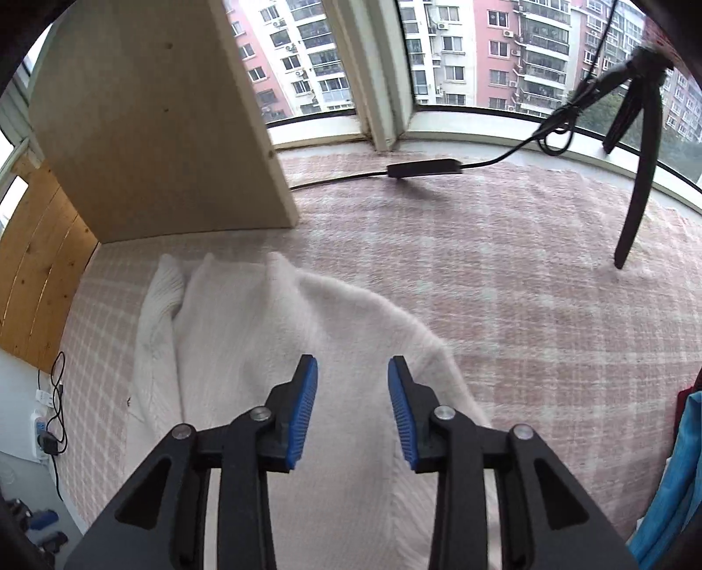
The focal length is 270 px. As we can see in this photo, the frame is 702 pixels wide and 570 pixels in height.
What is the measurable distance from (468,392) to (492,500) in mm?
73

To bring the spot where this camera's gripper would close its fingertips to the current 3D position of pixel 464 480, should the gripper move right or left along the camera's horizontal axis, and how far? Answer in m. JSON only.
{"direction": "right", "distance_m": 0.027}

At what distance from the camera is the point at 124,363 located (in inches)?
8.71

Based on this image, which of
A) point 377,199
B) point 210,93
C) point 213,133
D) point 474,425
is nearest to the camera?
point 474,425

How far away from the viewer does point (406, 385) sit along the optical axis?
9.5 centimetres

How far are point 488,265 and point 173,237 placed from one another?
13.56 inches

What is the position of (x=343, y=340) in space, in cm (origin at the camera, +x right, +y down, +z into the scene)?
(-0.5, 3.2, 17.8)

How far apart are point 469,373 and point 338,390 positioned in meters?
0.083

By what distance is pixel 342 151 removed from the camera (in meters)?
0.269

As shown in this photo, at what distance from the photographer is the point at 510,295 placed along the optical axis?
0.162 meters

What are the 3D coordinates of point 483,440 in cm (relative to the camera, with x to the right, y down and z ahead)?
(4.1, 4.7, 6.8)

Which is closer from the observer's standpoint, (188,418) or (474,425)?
(474,425)

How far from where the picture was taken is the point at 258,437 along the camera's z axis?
6.9 cm

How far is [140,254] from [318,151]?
285 millimetres

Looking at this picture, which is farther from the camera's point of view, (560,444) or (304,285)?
(304,285)

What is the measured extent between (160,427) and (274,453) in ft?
0.595

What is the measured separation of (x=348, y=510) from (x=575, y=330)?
0.624 feet

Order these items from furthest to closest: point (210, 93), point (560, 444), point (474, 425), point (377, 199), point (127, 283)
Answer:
point (127, 283) > point (377, 199) > point (210, 93) > point (560, 444) > point (474, 425)

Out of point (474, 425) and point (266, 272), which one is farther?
point (266, 272)

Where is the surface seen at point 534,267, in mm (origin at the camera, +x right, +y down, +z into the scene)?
(133, -18, 166)

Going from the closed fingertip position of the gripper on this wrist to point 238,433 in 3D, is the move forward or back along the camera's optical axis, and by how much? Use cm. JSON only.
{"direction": "back", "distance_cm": 6.3}

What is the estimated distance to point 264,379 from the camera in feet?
0.585

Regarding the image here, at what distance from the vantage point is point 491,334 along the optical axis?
0.155 m

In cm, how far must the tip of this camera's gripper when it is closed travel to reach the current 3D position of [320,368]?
5.1

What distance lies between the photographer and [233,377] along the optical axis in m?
0.186

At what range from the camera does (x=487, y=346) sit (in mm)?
153

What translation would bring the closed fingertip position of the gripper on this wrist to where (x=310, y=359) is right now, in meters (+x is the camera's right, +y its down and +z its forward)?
(-0.019, -0.008, -0.017)
